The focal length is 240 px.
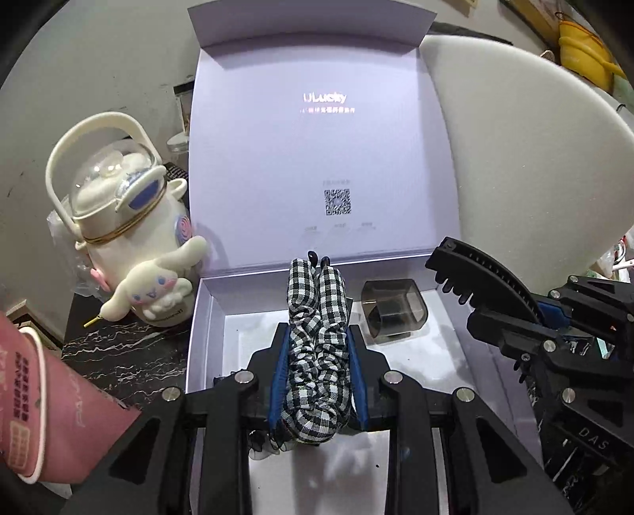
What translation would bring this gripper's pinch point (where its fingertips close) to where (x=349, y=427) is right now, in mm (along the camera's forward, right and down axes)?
(19, 25, 82)

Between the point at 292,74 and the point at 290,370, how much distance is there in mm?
214

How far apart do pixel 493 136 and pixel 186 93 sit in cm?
34.8

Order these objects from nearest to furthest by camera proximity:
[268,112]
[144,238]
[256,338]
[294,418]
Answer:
1. [294,418]
2. [144,238]
3. [268,112]
4. [256,338]

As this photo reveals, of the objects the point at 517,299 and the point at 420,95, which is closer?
the point at 517,299

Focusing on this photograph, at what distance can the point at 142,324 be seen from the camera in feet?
0.672

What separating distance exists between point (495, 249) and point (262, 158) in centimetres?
21.6

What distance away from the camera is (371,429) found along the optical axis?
6.5 centimetres

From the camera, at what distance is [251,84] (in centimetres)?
15.3

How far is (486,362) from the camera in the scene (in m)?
0.153

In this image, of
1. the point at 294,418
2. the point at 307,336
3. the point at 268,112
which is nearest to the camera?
the point at 294,418

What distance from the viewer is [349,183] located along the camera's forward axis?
172 millimetres

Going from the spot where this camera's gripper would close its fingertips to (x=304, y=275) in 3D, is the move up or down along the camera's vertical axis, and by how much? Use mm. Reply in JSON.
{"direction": "up", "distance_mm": 31}

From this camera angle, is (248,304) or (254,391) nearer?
(254,391)

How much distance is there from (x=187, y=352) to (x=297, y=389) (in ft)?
0.490

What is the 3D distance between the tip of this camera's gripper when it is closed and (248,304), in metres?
0.092

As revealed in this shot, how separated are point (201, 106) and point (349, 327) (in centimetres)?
19.9

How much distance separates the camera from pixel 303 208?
17.1cm

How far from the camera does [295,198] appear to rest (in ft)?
0.557

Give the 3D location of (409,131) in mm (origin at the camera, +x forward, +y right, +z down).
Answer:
(170, 78, -115)

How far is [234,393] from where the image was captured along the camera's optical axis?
2.70 inches

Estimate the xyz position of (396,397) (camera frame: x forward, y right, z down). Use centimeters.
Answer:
(6.8, 2.7, 4.2)

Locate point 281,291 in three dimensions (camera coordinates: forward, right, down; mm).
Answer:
(195, -27, 19)

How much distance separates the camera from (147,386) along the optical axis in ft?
0.535

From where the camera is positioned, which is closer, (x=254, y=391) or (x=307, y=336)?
(x=254, y=391)

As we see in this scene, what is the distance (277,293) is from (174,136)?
31.6cm

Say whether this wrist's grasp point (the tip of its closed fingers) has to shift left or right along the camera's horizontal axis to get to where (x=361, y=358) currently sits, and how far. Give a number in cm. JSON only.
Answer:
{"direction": "right", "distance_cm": 1.8}
